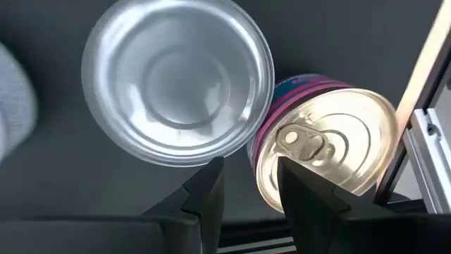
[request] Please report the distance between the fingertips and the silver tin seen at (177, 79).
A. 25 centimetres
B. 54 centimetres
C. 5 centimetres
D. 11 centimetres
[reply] C. 5 centimetres
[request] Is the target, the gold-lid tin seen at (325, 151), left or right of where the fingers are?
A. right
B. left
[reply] A. right
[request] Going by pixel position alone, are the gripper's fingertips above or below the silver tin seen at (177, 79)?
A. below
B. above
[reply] A. below
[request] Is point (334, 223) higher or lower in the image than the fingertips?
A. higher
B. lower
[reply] B. lower
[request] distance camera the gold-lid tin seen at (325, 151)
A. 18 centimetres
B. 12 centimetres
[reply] B. 12 centimetres
